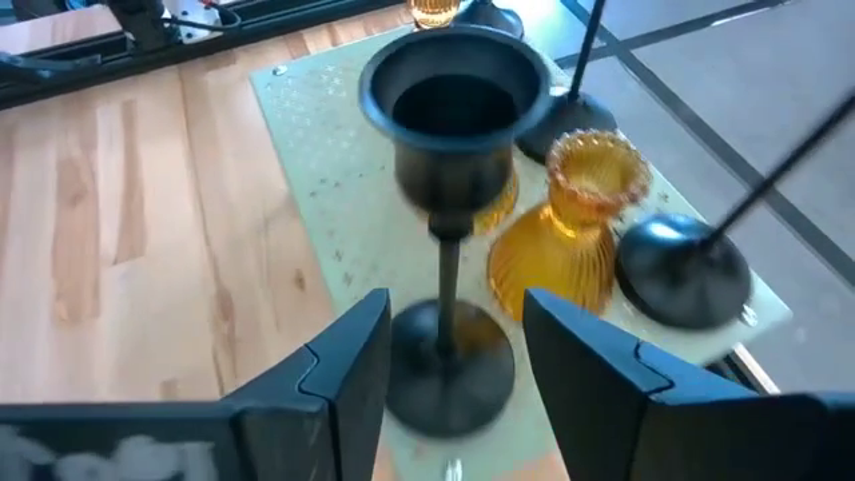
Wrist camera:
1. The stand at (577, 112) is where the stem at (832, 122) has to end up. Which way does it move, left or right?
Left
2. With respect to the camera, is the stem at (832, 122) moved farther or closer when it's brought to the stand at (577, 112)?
Farther
